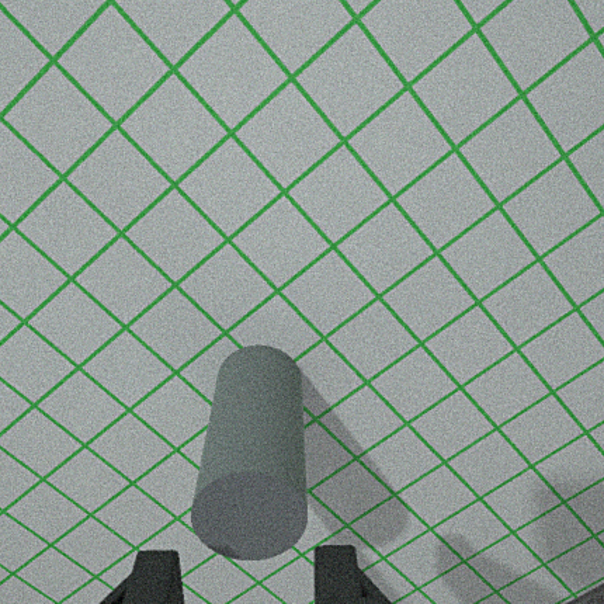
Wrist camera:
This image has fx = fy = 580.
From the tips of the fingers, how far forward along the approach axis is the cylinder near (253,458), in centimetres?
around 1.7 cm
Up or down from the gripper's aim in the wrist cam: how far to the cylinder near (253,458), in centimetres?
up 1.6 cm
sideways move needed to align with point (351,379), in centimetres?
right 2.8 cm
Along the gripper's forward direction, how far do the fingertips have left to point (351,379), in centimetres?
around 6.6 cm
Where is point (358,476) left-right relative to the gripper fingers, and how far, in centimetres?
right 3.2 cm
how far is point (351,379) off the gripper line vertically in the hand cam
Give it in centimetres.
up 0.5 cm
